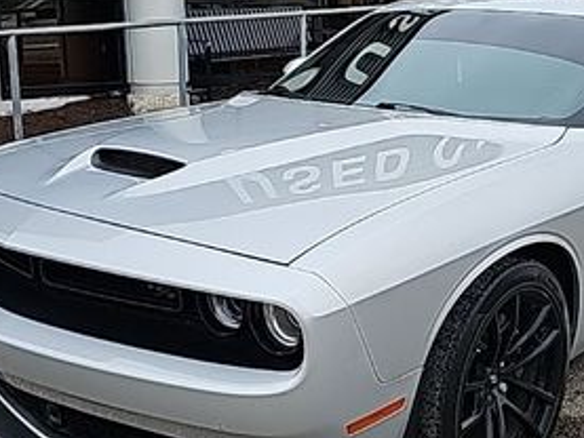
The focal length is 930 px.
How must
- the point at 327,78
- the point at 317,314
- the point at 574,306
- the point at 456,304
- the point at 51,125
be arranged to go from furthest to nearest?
1. the point at 51,125
2. the point at 327,78
3. the point at 574,306
4. the point at 456,304
5. the point at 317,314

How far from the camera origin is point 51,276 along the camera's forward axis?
8.05 feet

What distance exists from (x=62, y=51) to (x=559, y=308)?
6996mm

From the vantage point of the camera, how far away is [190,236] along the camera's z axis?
2270 millimetres

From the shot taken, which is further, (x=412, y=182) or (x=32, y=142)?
(x=32, y=142)

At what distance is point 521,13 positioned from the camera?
12.7 feet

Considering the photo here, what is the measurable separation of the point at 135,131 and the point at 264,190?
3.28ft

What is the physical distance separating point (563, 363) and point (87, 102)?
6.76 m

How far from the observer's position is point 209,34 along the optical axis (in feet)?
32.2

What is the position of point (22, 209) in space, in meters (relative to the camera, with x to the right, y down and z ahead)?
(-0.71, -0.03, 2.61)

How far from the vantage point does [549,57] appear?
11.5 feet

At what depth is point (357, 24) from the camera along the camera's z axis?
14.4ft

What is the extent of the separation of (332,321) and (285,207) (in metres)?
0.43

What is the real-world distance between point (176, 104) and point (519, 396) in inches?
246

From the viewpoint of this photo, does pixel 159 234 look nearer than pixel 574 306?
Yes

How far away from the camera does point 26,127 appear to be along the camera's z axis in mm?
7795

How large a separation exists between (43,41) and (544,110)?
6504 millimetres

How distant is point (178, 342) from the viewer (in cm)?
223

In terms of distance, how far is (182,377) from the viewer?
7.09 ft

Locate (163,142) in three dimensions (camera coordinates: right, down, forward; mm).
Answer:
(-415, -255, 3131)

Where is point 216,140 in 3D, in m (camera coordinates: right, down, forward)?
(-0.24, -0.26, 3.12)

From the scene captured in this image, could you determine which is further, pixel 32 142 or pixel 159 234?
pixel 32 142

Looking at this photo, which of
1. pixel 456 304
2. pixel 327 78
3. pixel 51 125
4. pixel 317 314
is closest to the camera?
pixel 317 314
